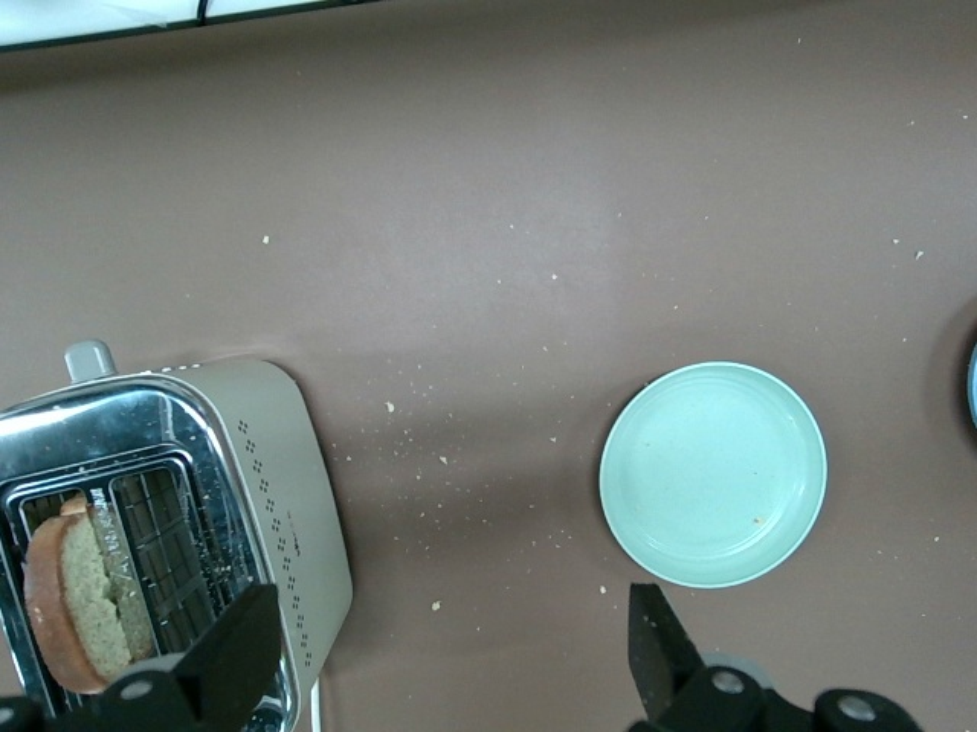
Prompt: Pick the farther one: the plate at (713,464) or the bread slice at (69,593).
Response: The plate is further.

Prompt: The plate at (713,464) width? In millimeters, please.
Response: My estimate is 200 mm.

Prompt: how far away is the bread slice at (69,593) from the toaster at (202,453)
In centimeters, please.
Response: Estimated: 9.3 cm.

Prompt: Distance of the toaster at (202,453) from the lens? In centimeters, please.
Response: Looks like 33.3 cm.

